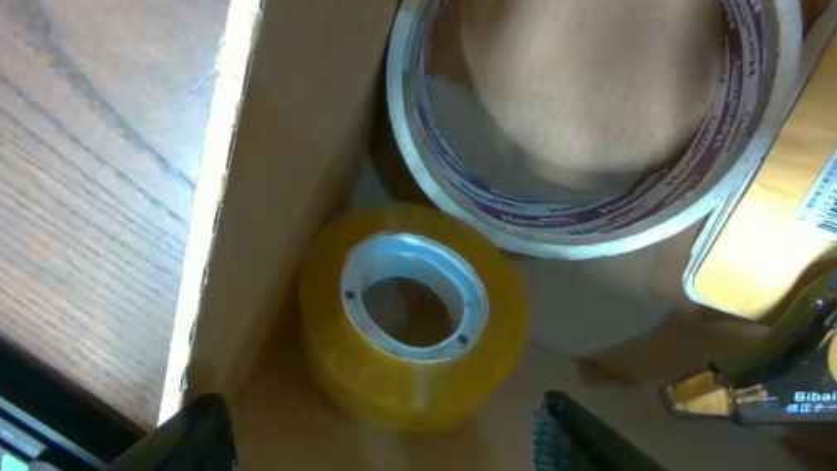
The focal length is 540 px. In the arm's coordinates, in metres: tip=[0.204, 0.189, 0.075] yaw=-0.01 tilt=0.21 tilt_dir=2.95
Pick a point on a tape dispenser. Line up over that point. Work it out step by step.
Tape dispenser: pixel (832, 301)
Spot straight below the gripper: (407, 341)
Gap right in the image ≈ 0.096 m
Gap up in the image ≈ 0.008 m
Image right, in the arm's axes = (cos(yaw), sin(yaw)) = (cos(-0.01), sin(-0.01)) = (1.000, -0.010)
Image up, in the arm's axes = (-sin(yaw), cos(yaw)) = (0.010, 1.000)
Move = gap right × image right + gap up × image up = 0.096 × (1.000, -0.010) + 0.008 × (0.010, 1.000) = (0.096, 0.007) m
Goal = tip + move = (0.204, 0.189) + (0.096, 0.007) = (0.300, 0.196) m
Length of the move = √(0.096² + 0.007²) = 0.096 m
Lined up to begin with (within 0.02 m)? 0.096 ≥ 0.02, so no
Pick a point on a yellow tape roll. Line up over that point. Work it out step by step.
Yellow tape roll: pixel (416, 315)
Spot straight below the gripper: (407, 341)
Gap right in the image ≈ -0.002 m
Gap up in the image ≈ -0.010 m, ignoring height (the point only appears above the landing spot because of the viewpoint)
Image right, in the arm's axes = (cos(yaw), sin(yaw)) = (cos(-0.01), sin(-0.01)) = (1.000, -0.010)
Image up, in the arm's axes = (-sin(yaw), cos(yaw)) = (0.010, 1.000)
Move = gap right × image right + gap up × image up = -0.002 × (1.000, -0.010) + (-0.010) × (0.010, 1.000) = (-0.002, -0.010) m
Goal = tip + move = (0.204, 0.189) + (-0.002, -0.010) = (0.202, 0.179) m
Length of the move = √((-0.002)² + (-0.010)²) = 0.010 m
Lined up to begin with (within 0.02 m)? 0.010 < 0.02, so yes
